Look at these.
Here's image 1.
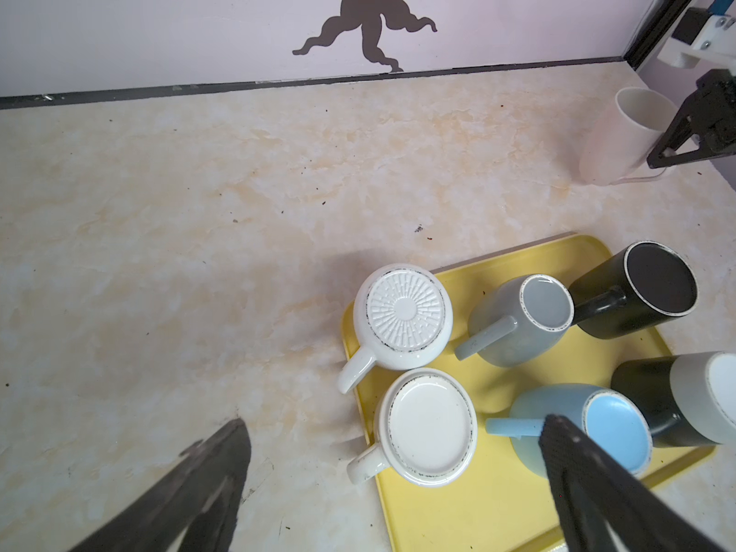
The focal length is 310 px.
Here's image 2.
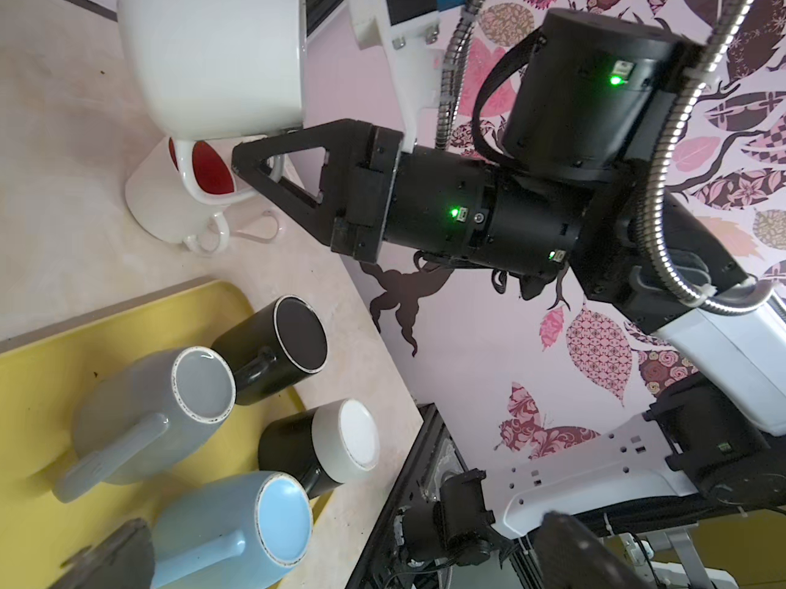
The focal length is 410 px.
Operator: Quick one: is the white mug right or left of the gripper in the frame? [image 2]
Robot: left
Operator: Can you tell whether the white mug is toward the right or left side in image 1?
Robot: right
